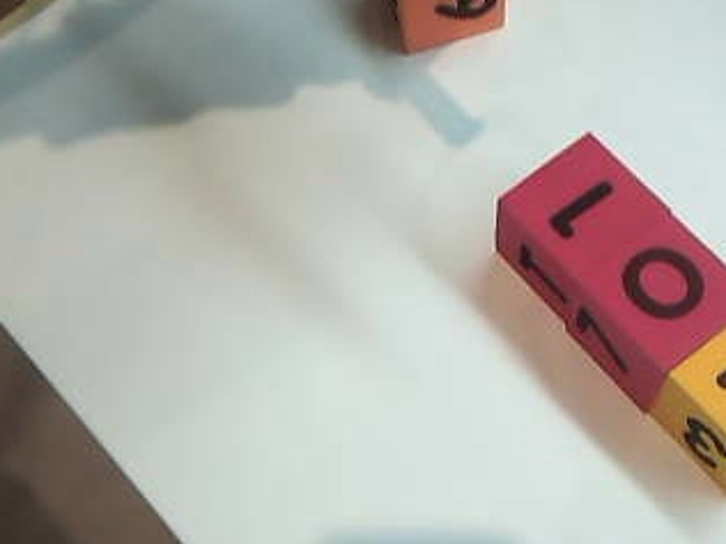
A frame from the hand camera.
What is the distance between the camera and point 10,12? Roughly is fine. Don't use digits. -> five hundred fifty-six millimetres
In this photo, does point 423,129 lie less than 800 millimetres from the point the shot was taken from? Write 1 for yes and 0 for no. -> 1
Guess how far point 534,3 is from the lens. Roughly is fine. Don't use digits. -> five hundred thirty-seven millimetres
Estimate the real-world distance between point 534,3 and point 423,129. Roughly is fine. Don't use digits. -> ninety-one millimetres
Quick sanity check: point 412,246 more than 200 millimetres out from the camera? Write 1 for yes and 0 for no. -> 1
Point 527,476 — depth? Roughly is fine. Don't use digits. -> four hundred thirty millimetres
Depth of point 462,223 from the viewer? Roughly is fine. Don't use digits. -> four hundred eighty-five millimetres
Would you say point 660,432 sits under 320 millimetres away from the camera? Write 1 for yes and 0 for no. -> 0
